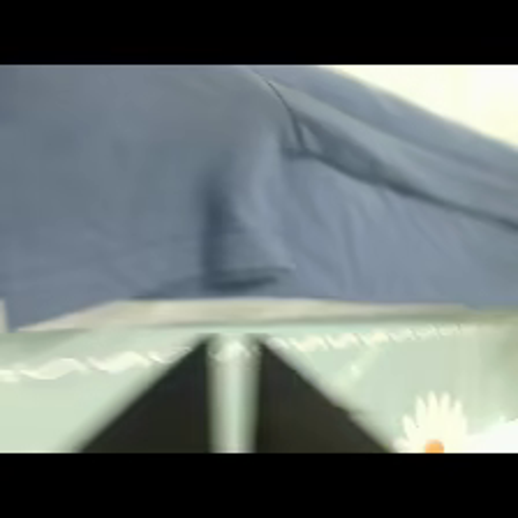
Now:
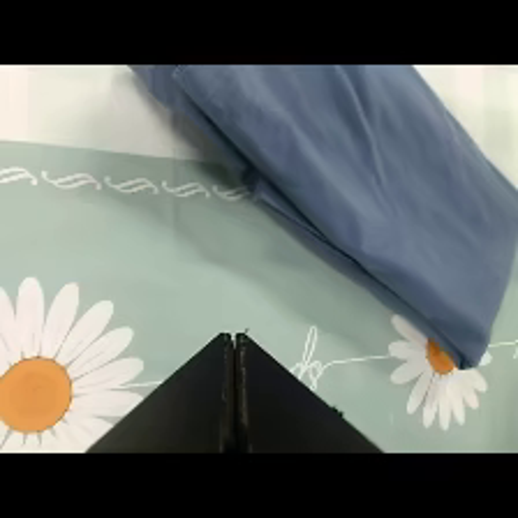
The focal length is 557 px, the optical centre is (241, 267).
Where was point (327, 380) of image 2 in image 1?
out of view
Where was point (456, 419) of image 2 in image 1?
out of view
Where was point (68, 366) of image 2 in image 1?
out of view
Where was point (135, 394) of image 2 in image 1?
out of view
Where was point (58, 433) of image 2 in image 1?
out of view
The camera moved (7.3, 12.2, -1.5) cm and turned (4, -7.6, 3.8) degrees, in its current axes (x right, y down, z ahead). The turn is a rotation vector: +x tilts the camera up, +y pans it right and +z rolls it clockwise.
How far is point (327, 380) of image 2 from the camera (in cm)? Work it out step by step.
In image 1: out of view, so can't triangulate
Depth by eye ≈ 38.5 cm
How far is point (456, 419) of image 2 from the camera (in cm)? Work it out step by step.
In image 1: out of view, so can't triangulate
Depth by eye ≈ 44.7 cm
